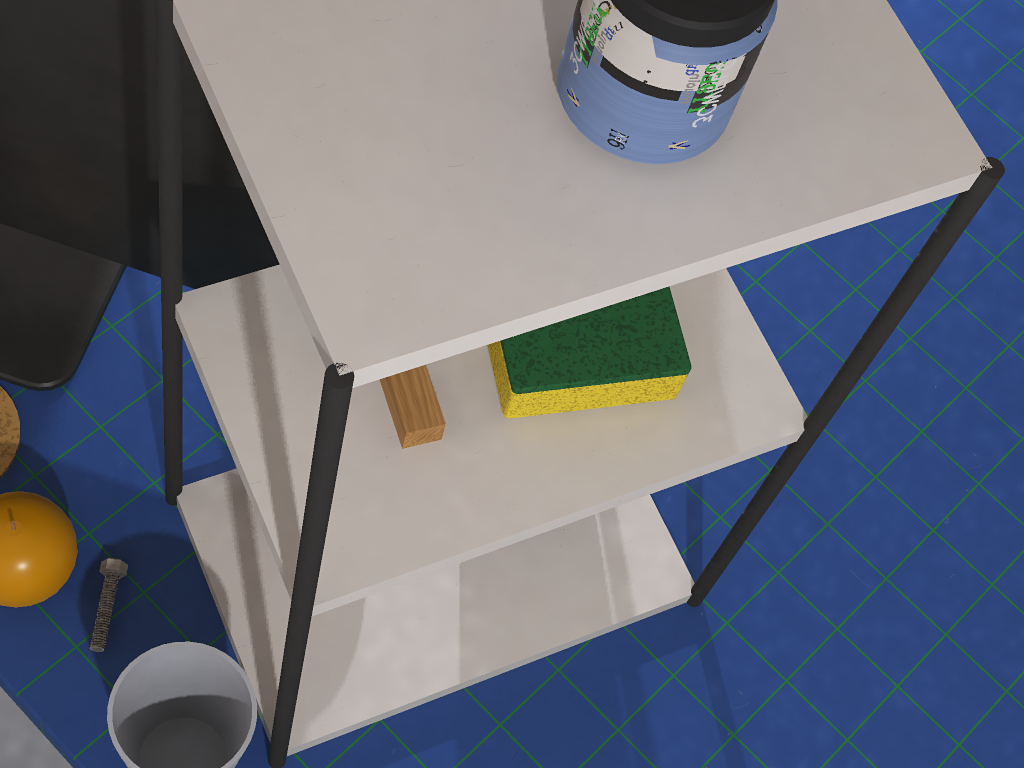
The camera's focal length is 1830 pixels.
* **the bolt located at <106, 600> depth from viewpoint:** 1.2 metres
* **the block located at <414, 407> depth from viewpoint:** 1.0 metres
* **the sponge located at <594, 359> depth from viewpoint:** 1.0 metres
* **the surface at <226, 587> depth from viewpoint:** 1.2 metres
